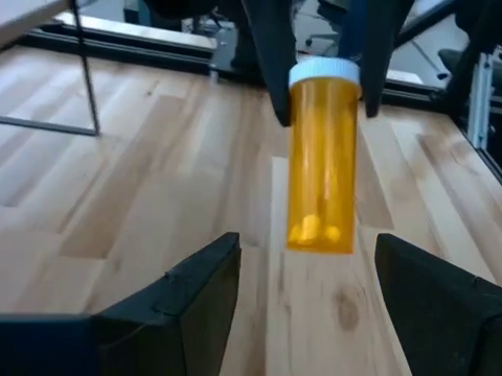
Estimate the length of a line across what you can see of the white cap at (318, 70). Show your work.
True size ≈ 2.7 cm
Edges: (289, 71), (359, 70)
Size in the image = √((359 - 289)² + (71 - 70)²) = 70 px
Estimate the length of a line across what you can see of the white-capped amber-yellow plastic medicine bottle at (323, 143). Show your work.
True size ≈ 7.1 cm
Edges: (321, 252), (325, 57)
Size in the image = √((325 - 321)² + (252 - 57)²) = 195 px
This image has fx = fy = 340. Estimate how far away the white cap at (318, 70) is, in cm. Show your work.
Depth = focal length × true size / size in the image = 340 × 2.7 / 70 = 13.1 cm
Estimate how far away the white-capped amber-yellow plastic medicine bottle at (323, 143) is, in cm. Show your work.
Depth = focal length × true size / size in the image = 340 × 7.1 / 195 = 12.4 cm
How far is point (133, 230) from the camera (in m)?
0.297
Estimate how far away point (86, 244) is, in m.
0.277
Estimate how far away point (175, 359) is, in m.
0.055
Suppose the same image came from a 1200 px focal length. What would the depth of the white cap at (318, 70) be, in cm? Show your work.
Depth = focal length × true size / size in the image = 1200 × 2.7 / 70 = 46.3 cm
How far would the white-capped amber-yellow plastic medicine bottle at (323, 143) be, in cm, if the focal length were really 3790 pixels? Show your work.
Depth = focal length × true size / size in the image = 3790 × 7.1 / 195 = 138.0 cm
